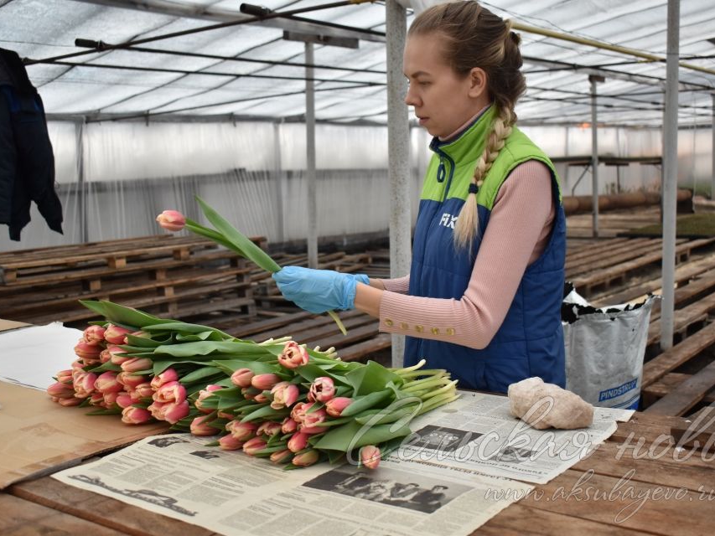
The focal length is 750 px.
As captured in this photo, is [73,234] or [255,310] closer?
[255,310]

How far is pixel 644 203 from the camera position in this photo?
21395 mm

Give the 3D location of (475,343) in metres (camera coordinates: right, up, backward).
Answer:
(0.27, -0.18, -1.75)

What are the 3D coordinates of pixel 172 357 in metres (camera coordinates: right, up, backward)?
(-0.42, -0.20, -1.71)

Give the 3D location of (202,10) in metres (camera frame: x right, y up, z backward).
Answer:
(-1.42, 2.35, -6.87)

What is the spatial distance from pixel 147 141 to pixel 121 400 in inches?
412

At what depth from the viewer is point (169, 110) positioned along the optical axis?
11.4 meters

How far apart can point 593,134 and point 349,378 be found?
1293cm

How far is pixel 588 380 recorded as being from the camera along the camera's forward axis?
3.75m

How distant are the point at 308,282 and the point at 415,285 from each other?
1.21 feet

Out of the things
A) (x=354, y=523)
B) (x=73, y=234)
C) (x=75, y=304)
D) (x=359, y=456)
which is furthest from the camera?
(x=73, y=234)

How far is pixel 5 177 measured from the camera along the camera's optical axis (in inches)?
205

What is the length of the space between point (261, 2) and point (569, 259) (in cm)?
532

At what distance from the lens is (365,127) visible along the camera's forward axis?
50.0 ft

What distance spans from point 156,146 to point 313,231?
3.69m

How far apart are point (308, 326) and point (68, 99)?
514 cm

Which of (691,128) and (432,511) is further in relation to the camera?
(691,128)

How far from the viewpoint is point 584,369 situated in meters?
3.75

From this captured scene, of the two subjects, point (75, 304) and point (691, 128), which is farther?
point (691, 128)

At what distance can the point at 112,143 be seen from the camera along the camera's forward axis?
438 inches

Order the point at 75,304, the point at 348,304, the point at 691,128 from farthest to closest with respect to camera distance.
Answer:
1. the point at 691,128
2. the point at 75,304
3. the point at 348,304

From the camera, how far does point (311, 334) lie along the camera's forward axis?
6.07 meters

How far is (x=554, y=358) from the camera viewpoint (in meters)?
1.96
